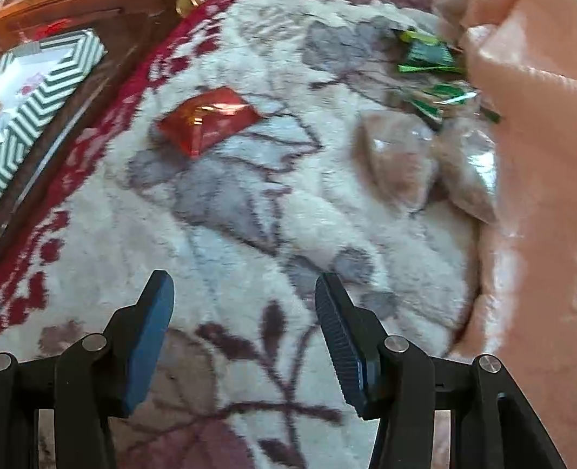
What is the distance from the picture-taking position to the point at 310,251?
187mm

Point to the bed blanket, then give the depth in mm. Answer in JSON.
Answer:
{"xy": [225, 193], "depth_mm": 198}

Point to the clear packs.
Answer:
(401, 163)

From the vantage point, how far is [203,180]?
8.02 inches

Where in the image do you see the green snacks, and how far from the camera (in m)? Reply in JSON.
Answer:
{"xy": [431, 55], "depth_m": 0.236}

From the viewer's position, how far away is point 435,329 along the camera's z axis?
177 millimetres

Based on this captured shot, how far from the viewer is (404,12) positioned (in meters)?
0.308

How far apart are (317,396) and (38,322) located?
0.645 ft

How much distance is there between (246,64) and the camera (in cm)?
26.0

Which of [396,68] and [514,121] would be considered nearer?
[514,121]

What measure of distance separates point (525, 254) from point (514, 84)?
115 mm

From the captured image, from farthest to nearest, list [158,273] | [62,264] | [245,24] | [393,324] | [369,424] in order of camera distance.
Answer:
[245,24] > [62,264] > [393,324] > [369,424] > [158,273]

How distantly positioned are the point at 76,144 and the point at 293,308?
0.250 m

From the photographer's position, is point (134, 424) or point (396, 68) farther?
point (396, 68)

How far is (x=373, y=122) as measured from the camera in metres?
0.207

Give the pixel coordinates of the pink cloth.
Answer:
(571,171)

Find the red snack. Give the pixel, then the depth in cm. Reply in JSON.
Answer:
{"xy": [207, 117], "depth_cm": 20.5}

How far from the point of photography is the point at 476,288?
0.181 m

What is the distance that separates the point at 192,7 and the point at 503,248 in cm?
62.5

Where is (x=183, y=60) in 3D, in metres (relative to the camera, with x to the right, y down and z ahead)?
(-0.097, -0.165, 0.274)

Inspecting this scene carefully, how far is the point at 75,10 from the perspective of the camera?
1.840 feet

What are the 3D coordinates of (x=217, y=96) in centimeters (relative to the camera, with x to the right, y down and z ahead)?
(-4.8, -9.6, 21.4)
